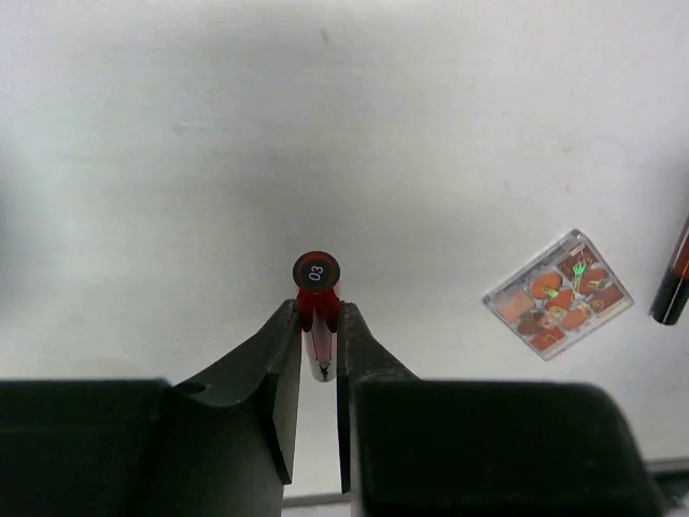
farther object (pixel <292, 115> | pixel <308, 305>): pixel <292, 115>
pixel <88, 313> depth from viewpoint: 221 millimetres
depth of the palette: 258 millimetres
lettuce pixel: not in view
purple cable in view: no
